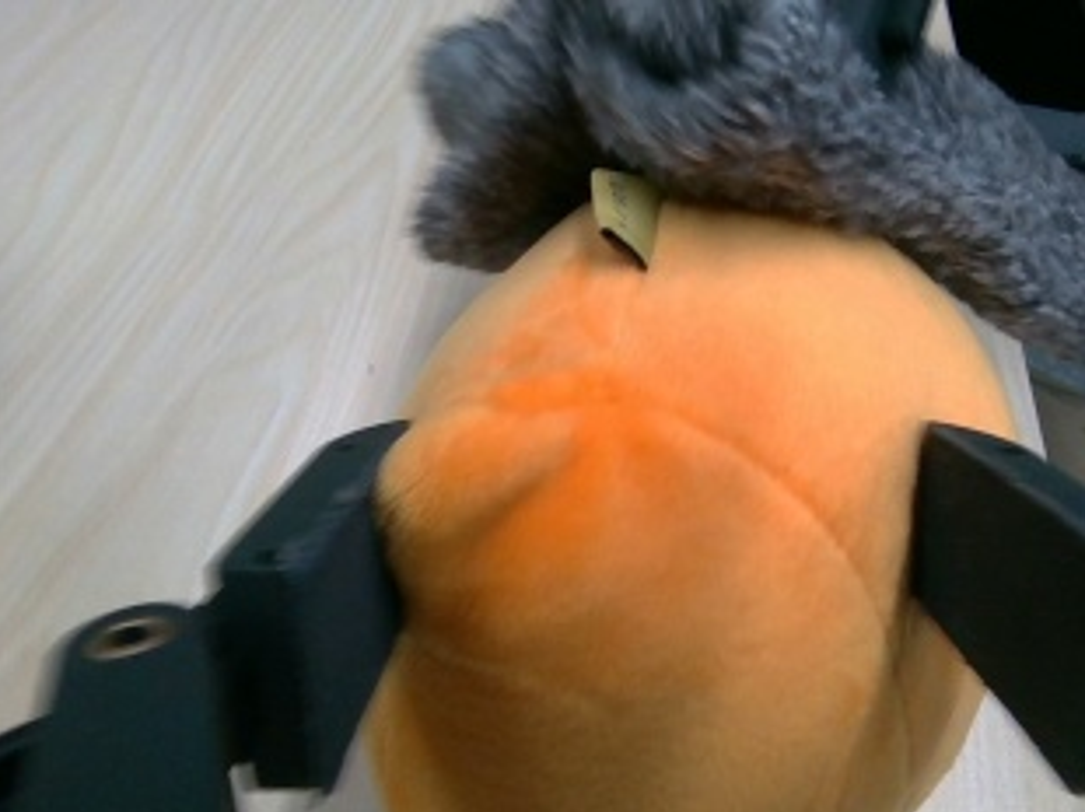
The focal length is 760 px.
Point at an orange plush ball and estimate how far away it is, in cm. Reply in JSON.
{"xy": [677, 673], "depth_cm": 7.8}
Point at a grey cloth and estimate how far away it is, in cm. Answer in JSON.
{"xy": [726, 96], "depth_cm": 10.5}
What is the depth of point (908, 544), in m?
0.091
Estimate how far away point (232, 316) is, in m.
0.253
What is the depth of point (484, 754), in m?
0.084
